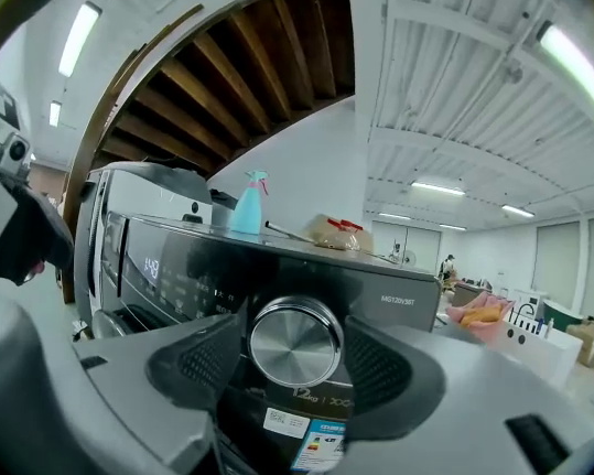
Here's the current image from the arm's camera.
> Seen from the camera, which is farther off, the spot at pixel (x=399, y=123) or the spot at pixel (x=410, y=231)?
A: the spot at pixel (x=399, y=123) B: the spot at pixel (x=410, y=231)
B
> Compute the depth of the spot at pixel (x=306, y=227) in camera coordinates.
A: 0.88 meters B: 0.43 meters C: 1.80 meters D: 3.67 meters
C
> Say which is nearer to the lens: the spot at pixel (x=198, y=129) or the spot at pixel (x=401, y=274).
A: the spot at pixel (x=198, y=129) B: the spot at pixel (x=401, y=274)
B
